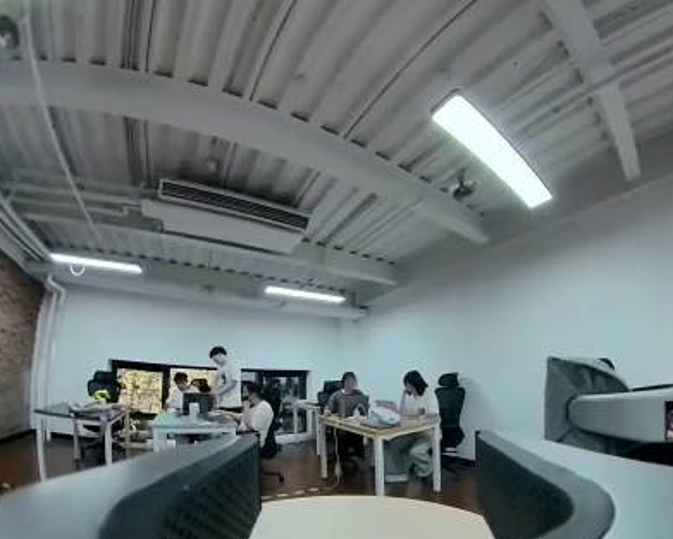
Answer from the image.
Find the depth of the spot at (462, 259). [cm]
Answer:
320.1 cm
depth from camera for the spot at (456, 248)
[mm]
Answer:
3314 mm
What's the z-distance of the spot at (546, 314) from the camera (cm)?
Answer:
216.4 cm
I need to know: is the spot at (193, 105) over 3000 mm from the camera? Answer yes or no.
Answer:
no
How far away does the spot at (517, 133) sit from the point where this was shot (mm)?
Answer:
1780 mm
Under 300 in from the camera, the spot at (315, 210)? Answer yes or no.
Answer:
yes
